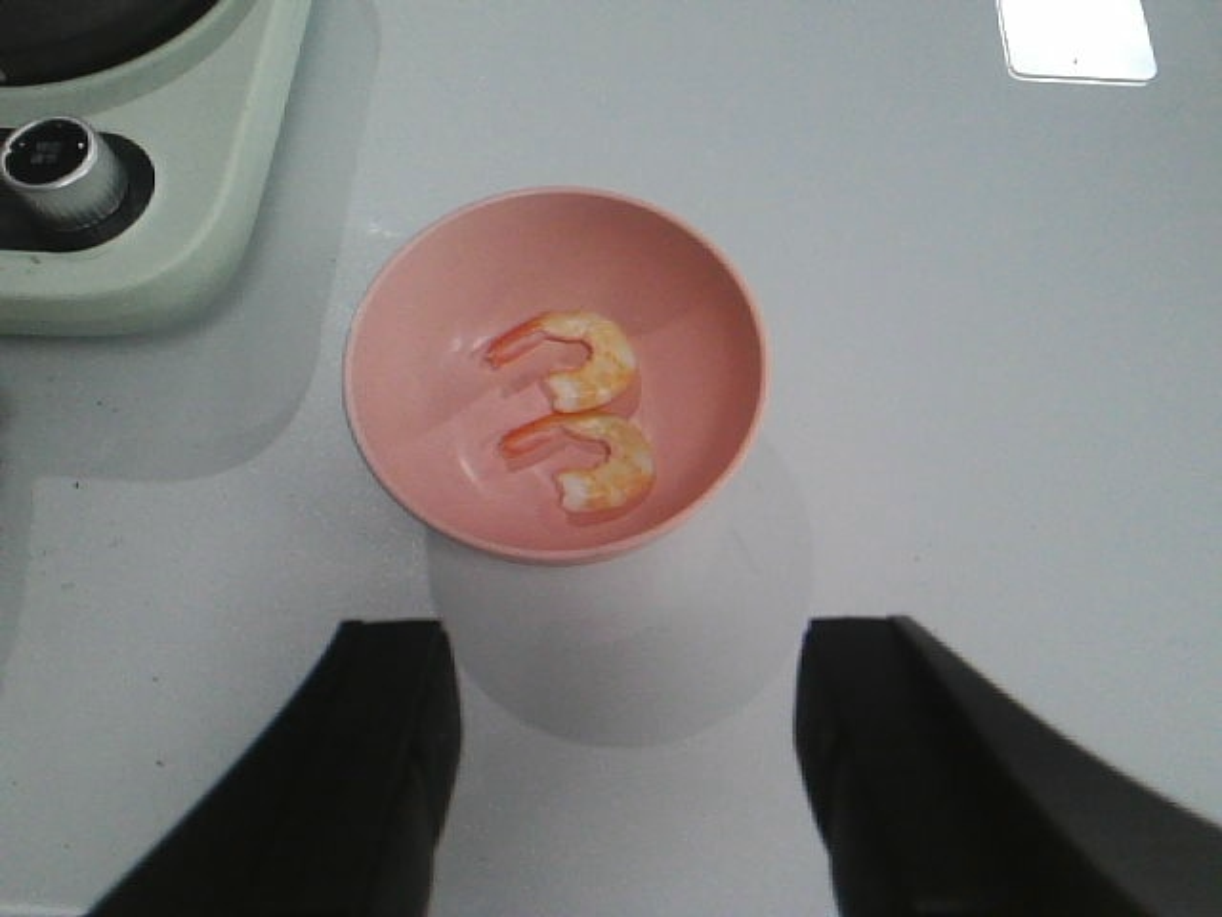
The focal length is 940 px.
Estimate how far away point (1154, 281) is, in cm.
38.4
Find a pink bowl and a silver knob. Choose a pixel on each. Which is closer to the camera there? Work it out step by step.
Pink bowl: at (516, 256), depth ~ 34.0 cm
Silver knob: at (58, 163), depth ~ 30.4 cm
Compare the depths: 30.4 < 34.0
Closer to the camera: silver knob
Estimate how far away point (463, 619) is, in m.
0.33
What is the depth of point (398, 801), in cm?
8.3
